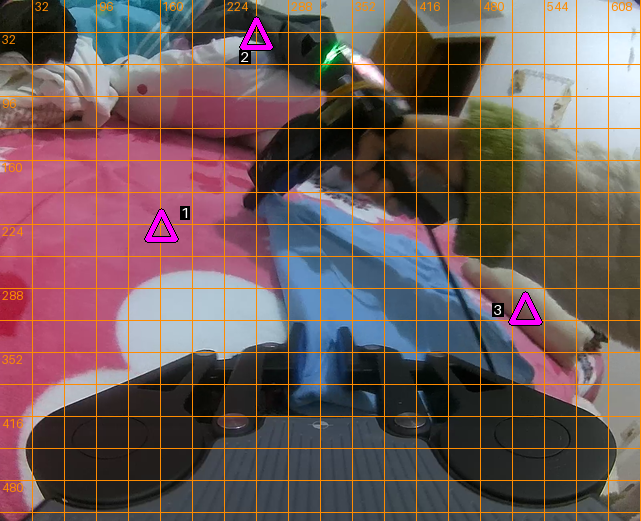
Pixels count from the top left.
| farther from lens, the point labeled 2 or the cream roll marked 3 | point labeled 2 |
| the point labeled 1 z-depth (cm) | 21.0 |
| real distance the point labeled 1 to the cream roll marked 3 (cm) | 45.8 |
